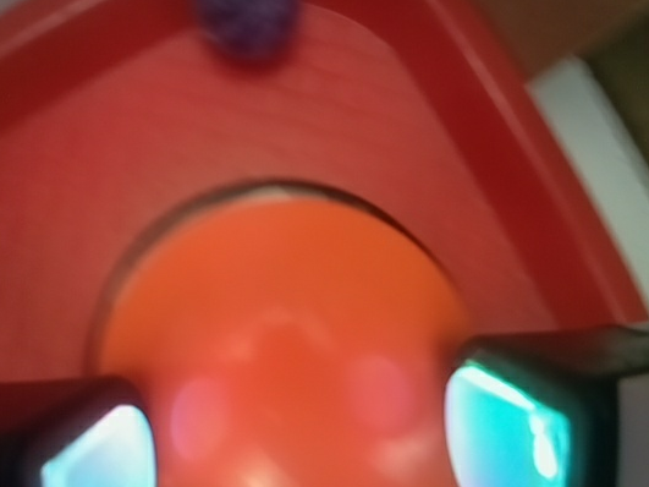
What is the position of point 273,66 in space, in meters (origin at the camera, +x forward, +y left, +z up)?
(0.115, 0.015, 0.051)

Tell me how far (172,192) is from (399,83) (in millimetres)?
73

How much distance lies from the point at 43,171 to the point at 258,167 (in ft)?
0.190

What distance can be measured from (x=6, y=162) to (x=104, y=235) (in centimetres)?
3.4

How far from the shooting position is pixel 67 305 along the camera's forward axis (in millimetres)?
101

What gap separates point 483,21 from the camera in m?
0.108

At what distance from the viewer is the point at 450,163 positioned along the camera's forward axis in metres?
0.121

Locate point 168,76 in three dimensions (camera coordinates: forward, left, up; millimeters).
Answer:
(110, 43, 47)

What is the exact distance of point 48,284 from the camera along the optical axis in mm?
100

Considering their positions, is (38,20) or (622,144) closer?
(38,20)

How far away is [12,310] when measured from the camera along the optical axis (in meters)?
0.098

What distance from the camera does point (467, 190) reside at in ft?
0.396

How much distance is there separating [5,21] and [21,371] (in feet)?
0.293

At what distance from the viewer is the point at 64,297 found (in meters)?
0.101

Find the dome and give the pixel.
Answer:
(289,373)

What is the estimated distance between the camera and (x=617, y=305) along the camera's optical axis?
4.18 inches
